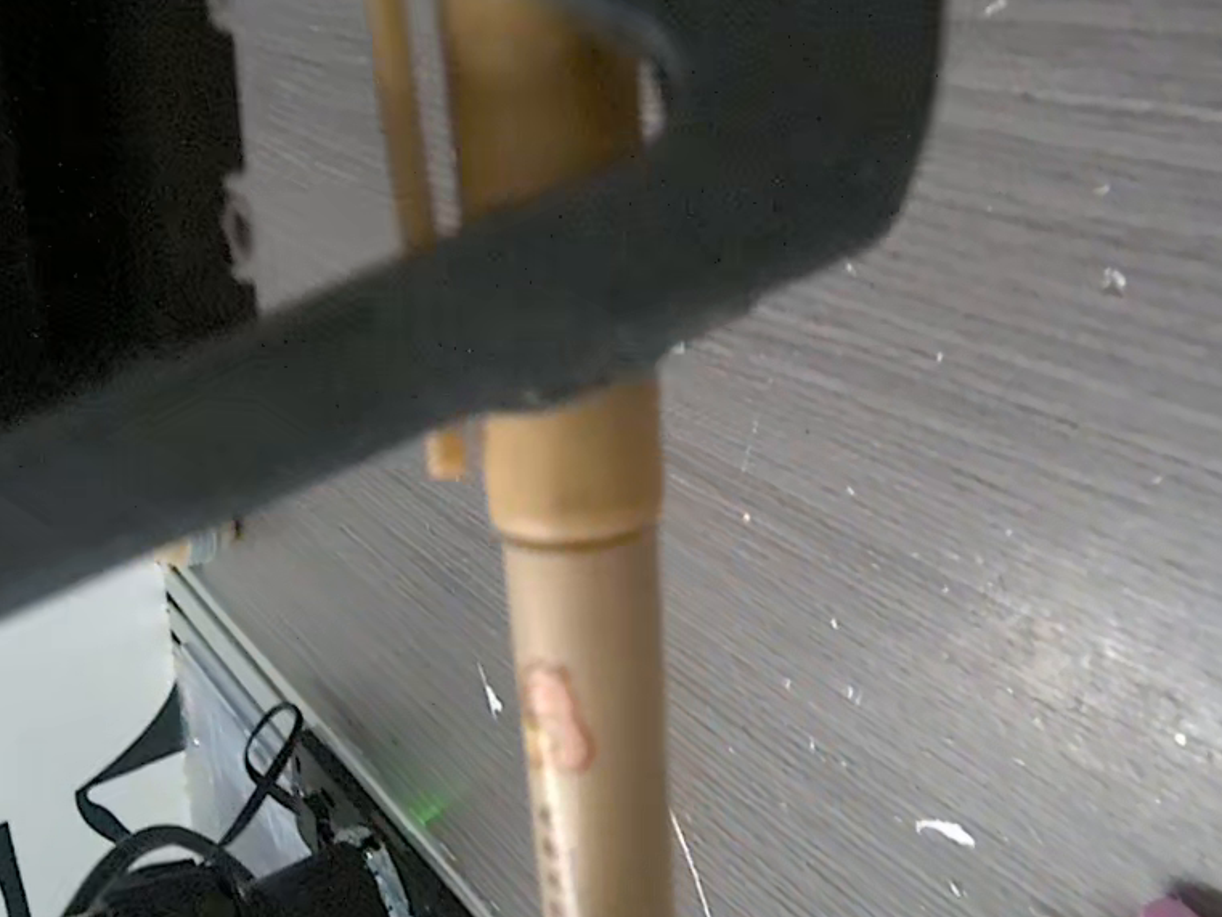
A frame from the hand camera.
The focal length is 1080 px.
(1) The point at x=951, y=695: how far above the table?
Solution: About 0.0 cm
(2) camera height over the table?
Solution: About 20.1 cm
